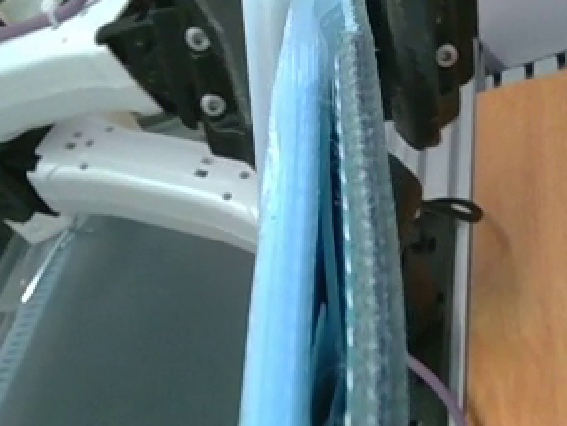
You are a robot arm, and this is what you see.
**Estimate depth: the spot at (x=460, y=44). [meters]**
~0.233 m

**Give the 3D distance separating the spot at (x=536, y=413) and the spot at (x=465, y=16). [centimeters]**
~30.9 cm

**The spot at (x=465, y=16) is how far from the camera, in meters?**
~0.237 m

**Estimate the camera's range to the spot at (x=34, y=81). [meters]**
~0.439 m

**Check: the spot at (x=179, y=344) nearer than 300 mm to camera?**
no

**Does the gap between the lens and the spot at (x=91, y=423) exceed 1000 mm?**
no

